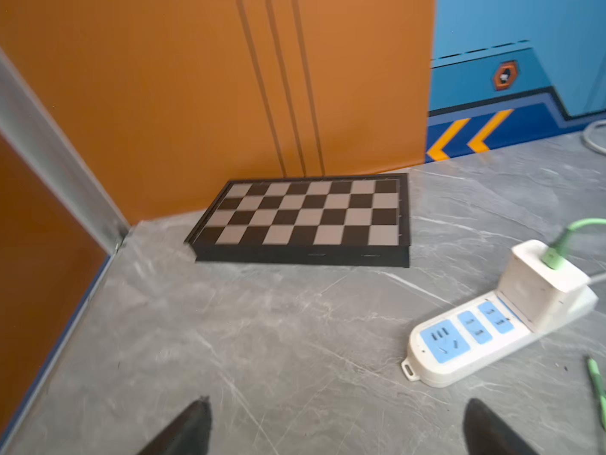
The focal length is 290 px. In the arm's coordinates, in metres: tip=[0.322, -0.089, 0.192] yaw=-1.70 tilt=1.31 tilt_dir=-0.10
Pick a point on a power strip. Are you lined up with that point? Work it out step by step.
Power strip: at (476, 333)
Spot straight below the gripper: below the picture
Offset right in the picture ≈ 0.115 m
Offset up in the picture ≈ 0.116 m
Picture right, in the arm's axes = (cos(yaw), sin(yaw)) = (cos(-1.70), sin(-1.70)) = (-0.129, -0.992)
Picture up, in the arm's axes = (-sin(yaw), cos(yaw)) = (0.992, -0.129)
Move = offset right * picture right + offset up * picture up = 0.115 * (-0.129, -0.992) + 0.116 * (0.992, -0.129) = (0.100, -0.129) m
Target = tip + move = (0.322, -0.089) + (0.100, -0.129) = (0.422, -0.218) m
Distance to move = sqrt(0.100^2 + (-0.129)^2) = 0.163 m
Lined up (within 0.02 m)? 0.163 >= 0.02, so no
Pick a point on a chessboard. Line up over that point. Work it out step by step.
Chessboard: at (322, 220)
Spot straight below the gripper: below the picture
Offset right in the picture ≈ -0.037 m
Offset up in the picture ≈ 0.289 m
Picture right, in the arm's axes = (cos(yaw), sin(yaw)) = (cos(-1.70), sin(-1.70)) = (-0.129, -0.992)
Picture up, in the arm's axes = (-sin(yaw), cos(yaw)) = (0.992, -0.129)
Move = offset right * picture right + offset up * picture up = -0.037 * (-0.129, -0.992) + 0.289 * (0.992, -0.129) = (0.291, -0.001) m
Target = tip + move = (0.322, -0.089) + (0.291, -0.001) = (0.613, -0.090) m
Distance to move = sqrt(0.291^2 + (-0.001)^2) = 0.291 m
Lined up before the move (within 0.02 m)? 0.291 >= 0.02, so no
